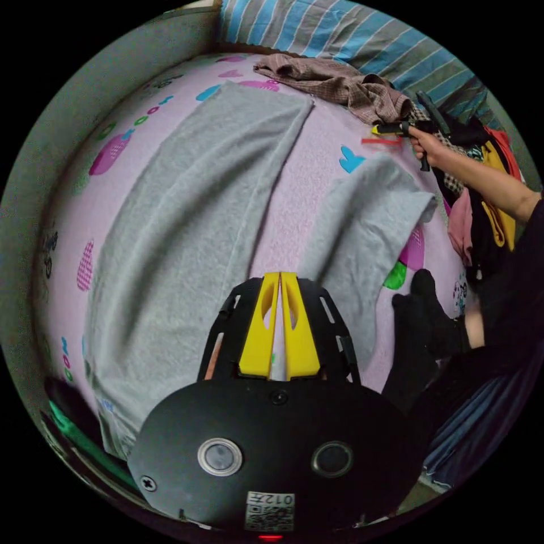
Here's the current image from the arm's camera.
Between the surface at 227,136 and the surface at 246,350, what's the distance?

It comes to 0.345 metres.

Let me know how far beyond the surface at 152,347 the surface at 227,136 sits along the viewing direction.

It's 0.046 metres farther away.

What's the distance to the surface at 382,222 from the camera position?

I'd estimate 0.220 metres.

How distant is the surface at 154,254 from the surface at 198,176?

Roughly 0.139 metres.

